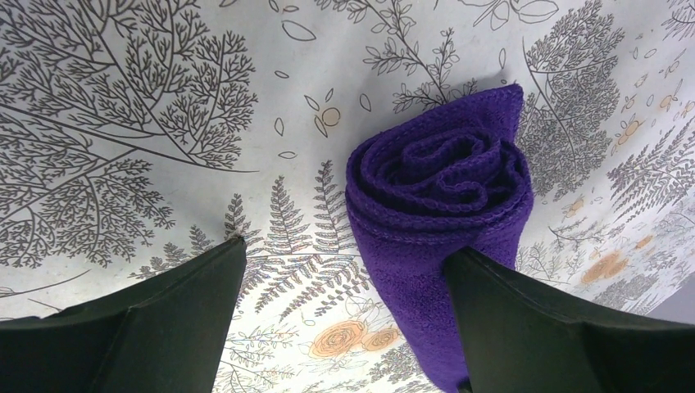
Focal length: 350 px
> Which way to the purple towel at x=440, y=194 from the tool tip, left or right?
right
